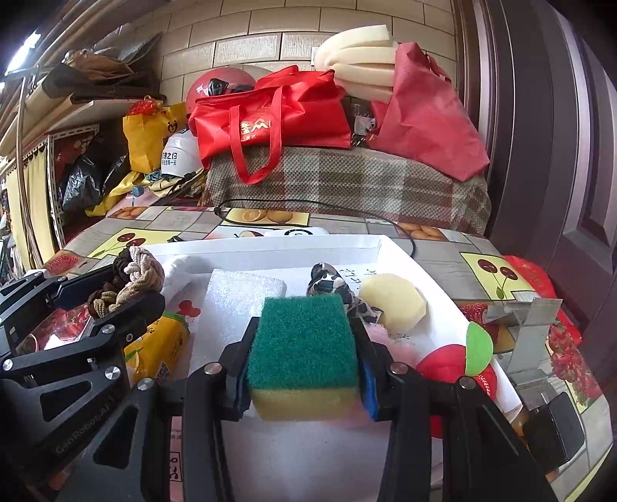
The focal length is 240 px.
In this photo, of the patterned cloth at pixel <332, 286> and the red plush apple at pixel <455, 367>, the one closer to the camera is the red plush apple.
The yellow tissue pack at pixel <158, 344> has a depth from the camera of 5 inches.
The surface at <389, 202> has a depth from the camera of 20 inches.
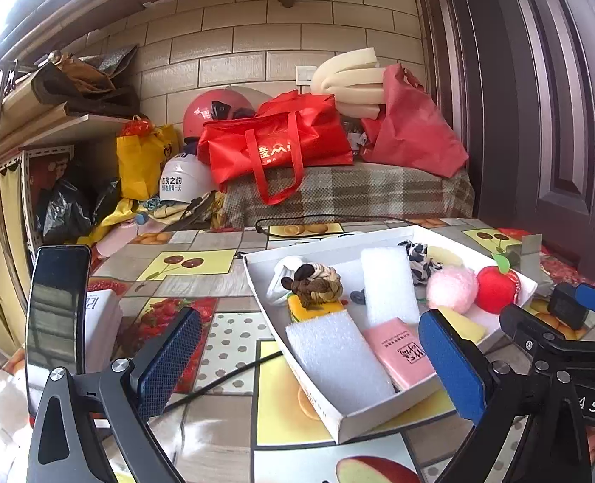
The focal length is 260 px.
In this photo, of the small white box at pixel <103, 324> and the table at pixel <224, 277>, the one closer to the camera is the small white box.
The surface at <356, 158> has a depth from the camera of 31 inches.
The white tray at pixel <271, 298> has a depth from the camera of 10 inches.
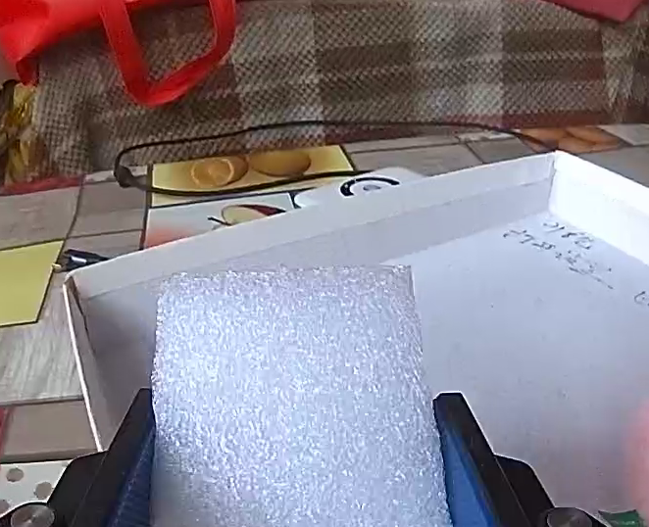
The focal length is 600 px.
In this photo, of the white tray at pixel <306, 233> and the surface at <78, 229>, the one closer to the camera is the white tray at pixel <306, 233>.
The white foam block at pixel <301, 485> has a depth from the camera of 4 inches.
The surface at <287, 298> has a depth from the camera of 5 inches.
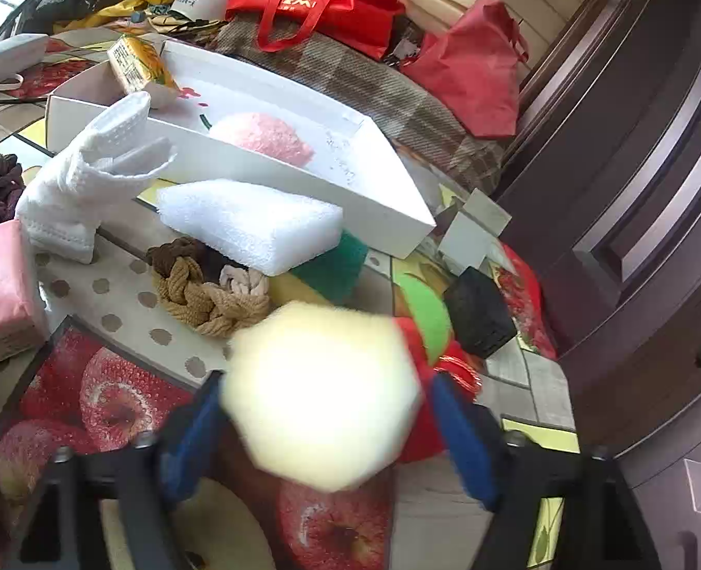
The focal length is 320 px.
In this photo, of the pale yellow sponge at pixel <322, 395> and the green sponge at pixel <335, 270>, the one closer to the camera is the pale yellow sponge.
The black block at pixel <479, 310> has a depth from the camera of 9 inches.
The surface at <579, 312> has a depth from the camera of 21 inches.
